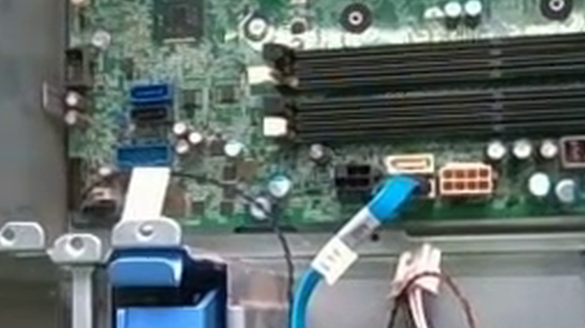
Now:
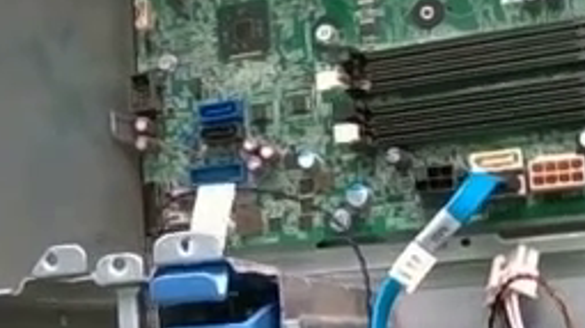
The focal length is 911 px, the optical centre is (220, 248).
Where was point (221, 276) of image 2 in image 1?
[177, 262]
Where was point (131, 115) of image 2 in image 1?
[63, 89]
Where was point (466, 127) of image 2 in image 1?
[385, 130]
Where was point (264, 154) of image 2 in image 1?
[193, 140]
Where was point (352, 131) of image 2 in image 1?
[280, 125]
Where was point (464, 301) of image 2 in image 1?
[368, 292]
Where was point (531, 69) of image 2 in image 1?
[447, 82]
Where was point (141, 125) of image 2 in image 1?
[71, 99]
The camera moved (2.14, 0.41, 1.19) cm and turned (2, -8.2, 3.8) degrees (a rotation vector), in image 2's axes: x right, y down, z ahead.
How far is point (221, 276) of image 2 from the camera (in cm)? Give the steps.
In image 1: (177, 262)
Lens distortion: small
Without the rotation = (177, 262) rotated by (-2, 8.2, -3.8) degrees = (310, 292)
Disparity in x = 310 − 221 = 89 px
Pixels from centre = 310 − 220 = 90 px
Depth = (focal length × move right − pixels from centre × move ahead) ÷ disparity = (911 × 2.14 − 90 × 1.19) ÷ 89 = (1949.54 − 107.1) ÷ 89 = 1842.44 ÷ 89 = 20.7 cm
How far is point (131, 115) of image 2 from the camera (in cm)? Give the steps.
In image 1: (63, 89)
Lens distortion: small
Without the rotation = (63, 89) rotated by (-2, 8.2, -3.8) degrees = (186, 130)
Disparity in x = 186 − 131 = 55 px
Pixels from centre = 186 − 220 = -34 px
Depth = (focal length × move right − pixels from centre × move ahead) ÷ disparity = (911 × 2.14 − (-34) × 1.19) ÷ 55 = (1949.54 − (-40.46)) ÷ 55 = 1990 ÷ 55 = 36.2 cm
